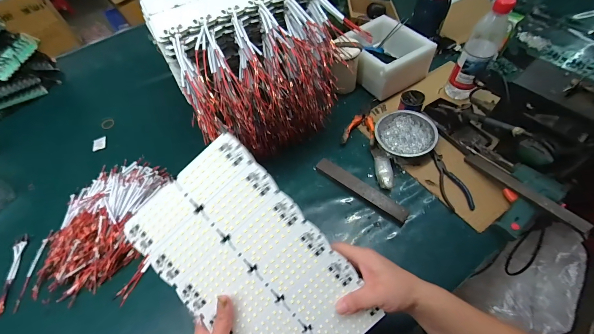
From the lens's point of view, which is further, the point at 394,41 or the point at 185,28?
the point at 394,41

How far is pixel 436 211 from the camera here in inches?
21.39

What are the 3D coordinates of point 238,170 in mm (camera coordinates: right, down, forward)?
(-73, 4, 341)

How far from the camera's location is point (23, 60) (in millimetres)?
767

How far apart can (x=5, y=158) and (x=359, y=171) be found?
2.928 feet

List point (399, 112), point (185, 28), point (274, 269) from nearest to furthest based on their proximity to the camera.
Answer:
point (274, 269), point (185, 28), point (399, 112)

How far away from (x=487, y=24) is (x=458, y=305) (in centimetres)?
51.2

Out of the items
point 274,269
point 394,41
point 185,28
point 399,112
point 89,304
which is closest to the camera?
point 274,269

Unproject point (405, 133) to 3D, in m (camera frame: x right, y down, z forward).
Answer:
(0.251, -0.078, 0.634)

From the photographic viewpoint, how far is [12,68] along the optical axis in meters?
0.751

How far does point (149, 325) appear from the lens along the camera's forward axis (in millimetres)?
472

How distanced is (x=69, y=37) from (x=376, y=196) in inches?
94.81

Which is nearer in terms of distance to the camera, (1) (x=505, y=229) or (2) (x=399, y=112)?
(1) (x=505, y=229)

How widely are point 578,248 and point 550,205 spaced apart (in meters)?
0.247

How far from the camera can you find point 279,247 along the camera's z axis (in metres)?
0.339

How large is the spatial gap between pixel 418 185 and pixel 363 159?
12.8 centimetres

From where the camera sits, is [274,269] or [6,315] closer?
[274,269]

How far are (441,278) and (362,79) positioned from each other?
0.490 m

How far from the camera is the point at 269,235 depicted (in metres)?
0.339

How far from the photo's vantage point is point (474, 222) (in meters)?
0.516

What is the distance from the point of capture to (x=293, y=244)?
1.108ft

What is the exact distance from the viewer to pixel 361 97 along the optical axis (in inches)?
28.55

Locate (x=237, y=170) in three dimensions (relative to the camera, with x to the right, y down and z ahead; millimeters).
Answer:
(-74, 4, 340)
